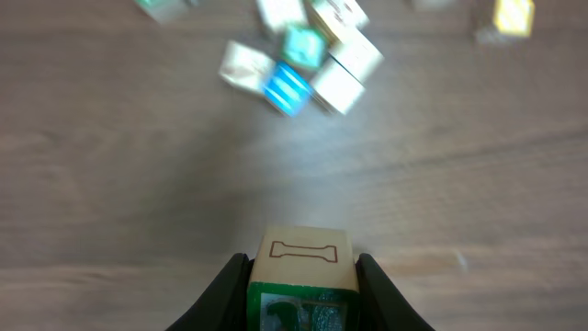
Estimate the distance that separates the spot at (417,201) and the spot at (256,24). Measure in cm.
23
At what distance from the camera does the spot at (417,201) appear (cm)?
30
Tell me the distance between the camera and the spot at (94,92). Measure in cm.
26
